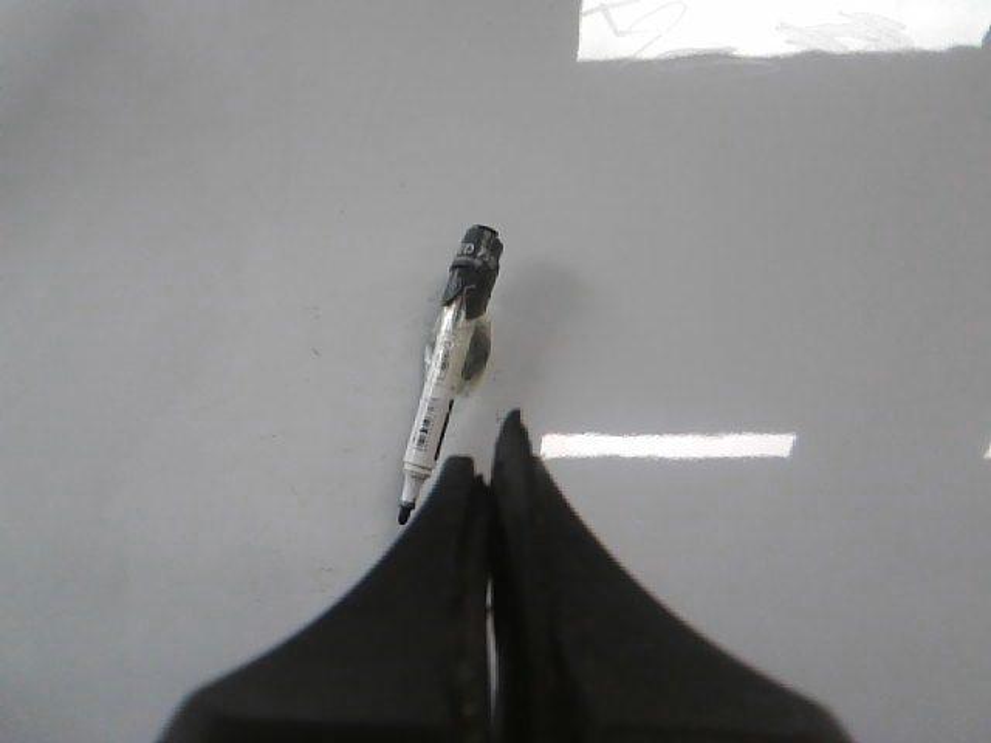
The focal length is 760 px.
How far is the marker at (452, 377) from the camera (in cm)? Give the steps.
Actual size ≈ 2.5 cm
Endpoints: (422, 370), (475, 383)
Size in the image = sqrt((475 - 422)^2 + (383 - 370)^2) = 55 px
Depth = focal length * actual size / size in the image = 760 * 2.5 / 55 = 34.5 cm
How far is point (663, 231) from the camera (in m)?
0.379
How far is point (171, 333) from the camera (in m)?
0.368
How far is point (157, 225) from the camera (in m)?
0.380
